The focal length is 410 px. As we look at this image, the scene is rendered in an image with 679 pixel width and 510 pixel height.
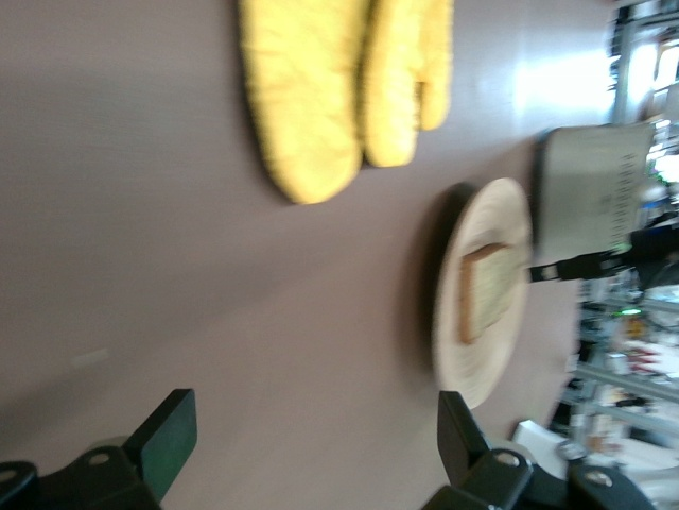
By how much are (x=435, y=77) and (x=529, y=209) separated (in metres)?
0.486

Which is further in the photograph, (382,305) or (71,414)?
(382,305)

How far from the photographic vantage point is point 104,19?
186mm

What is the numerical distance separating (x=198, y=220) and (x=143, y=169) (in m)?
0.041

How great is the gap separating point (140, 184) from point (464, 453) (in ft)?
0.624

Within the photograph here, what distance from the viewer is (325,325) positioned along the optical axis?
1.120 ft

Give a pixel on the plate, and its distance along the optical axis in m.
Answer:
(477,373), 0.589 m

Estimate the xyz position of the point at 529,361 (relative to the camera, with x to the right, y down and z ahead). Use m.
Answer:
(0.438, 0.239, 0.958)

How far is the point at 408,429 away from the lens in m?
0.494

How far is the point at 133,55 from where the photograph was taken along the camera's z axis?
19.7 cm

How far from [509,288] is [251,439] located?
0.472m

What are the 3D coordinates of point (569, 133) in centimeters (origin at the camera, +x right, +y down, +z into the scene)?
(40.2, -22.4, 72.5)

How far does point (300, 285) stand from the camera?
0.311 m

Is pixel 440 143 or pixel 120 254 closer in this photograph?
pixel 120 254

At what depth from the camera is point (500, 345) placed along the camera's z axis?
0.651 meters

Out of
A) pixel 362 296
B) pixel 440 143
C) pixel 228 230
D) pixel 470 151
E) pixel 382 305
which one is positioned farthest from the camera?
pixel 470 151

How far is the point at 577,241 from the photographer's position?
0.758m

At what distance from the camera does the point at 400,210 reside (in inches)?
16.19
